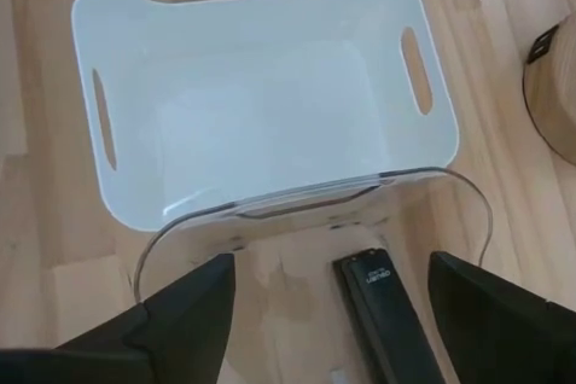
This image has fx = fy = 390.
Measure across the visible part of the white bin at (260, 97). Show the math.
Real size ≈ 19.8 cm
Opposite edges: (86, 113), (435, 49)
Size in the image = √((435 − 86)² + (113 − 49)²) = 355 px
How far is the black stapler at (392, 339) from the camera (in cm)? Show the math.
Real size ≈ 3.8 cm
Opposite edges: (366, 349), (423, 328)
Size in the image = √((423 − 366)² + (349 − 328)²) = 61 px
Depth = focal length × real size ÷ size in the image = 390 × 3.8 ÷ 61 = 24.3 cm
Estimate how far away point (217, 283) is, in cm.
8.6
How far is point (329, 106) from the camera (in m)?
0.29
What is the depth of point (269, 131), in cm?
28.4
